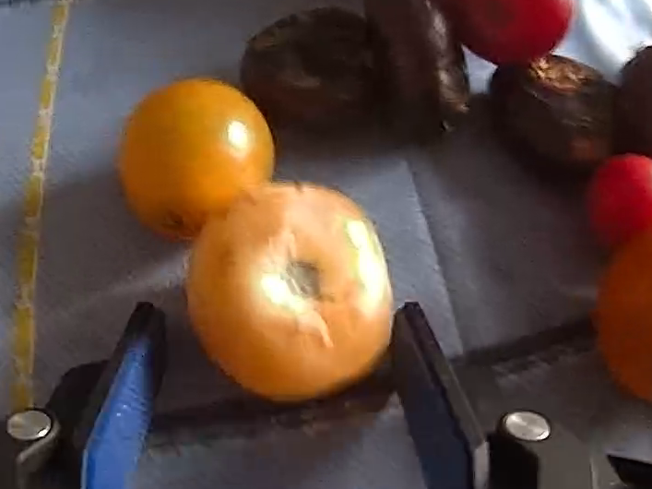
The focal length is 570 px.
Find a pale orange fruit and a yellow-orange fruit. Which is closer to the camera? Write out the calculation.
Pale orange fruit: at (291, 292), depth ≈ 10.3 cm
Yellow-orange fruit: at (195, 158), depth ≈ 12.3 cm
Compare the depths: 10.3 < 12.3
Closer: pale orange fruit
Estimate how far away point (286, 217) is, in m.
0.109
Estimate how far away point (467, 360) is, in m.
0.122
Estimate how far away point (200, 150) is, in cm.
12.4
